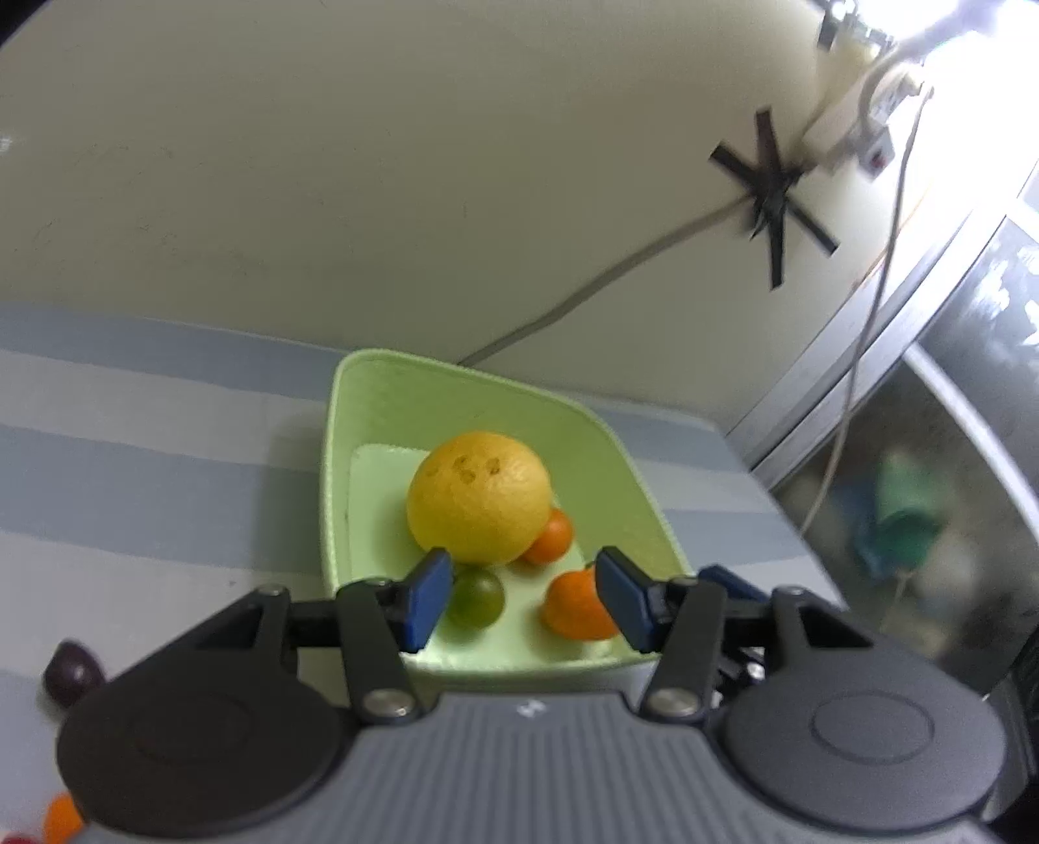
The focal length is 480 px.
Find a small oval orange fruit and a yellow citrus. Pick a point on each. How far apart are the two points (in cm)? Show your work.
Small oval orange fruit: at (571, 611), depth: about 20.8 cm
Yellow citrus: at (481, 491), depth: about 19.5 cm
Offset across the image: about 6.8 cm
Depth offset = 20.8 - 19.5 = 1.3 cm
Total distance = sqrt(offset across the image^2 + depth offset^2) = sqrt(6.8^2 + 1.3^2) = 6.9 cm
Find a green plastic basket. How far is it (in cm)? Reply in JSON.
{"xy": [395, 406], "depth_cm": 25.6}
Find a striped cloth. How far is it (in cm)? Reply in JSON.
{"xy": [160, 449], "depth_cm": 18.4}
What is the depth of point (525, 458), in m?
0.209
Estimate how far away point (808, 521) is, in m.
0.476
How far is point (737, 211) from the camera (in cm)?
35.4
